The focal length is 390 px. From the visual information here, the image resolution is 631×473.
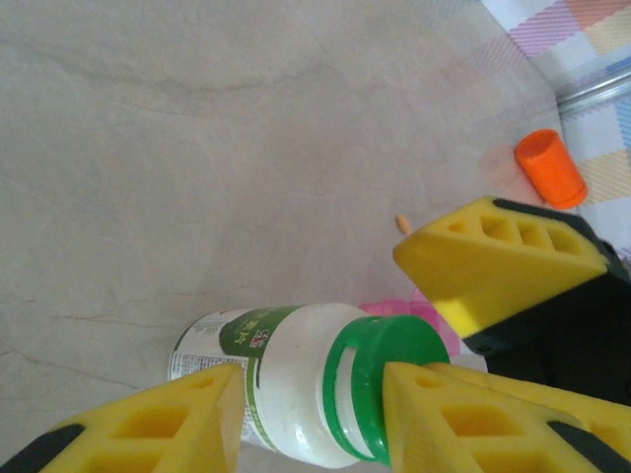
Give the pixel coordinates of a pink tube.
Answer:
(399, 310)

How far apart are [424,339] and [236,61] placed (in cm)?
19.2

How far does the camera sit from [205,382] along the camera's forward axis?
0.262 ft

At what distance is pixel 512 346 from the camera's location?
0.156 meters

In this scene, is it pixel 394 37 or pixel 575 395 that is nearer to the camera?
pixel 575 395

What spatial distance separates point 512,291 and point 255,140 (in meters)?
0.156

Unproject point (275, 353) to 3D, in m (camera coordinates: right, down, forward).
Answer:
(-0.011, 0.037, 0.125)

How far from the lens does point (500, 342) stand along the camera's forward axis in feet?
0.510

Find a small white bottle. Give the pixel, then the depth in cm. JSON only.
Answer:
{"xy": [297, 378], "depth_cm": 11.4}

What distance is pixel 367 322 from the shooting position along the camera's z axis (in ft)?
0.361

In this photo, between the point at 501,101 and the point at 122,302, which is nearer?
the point at 122,302

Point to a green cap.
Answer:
[380,366]

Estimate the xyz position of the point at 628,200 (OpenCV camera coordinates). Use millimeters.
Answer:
(553, -65, 665)

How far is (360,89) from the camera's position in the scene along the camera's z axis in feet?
0.996

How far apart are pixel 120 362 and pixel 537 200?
555mm

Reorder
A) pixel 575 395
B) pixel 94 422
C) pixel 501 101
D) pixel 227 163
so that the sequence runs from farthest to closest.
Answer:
pixel 501 101
pixel 227 163
pixel 575 395
pixel 94 422

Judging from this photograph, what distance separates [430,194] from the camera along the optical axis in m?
0.341

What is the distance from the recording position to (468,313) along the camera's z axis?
0.143 m

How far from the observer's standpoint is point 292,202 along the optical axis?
233 mm

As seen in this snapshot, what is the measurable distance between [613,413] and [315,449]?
0.243ft

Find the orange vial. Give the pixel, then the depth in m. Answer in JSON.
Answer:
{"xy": [551, 168], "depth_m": 0.488}
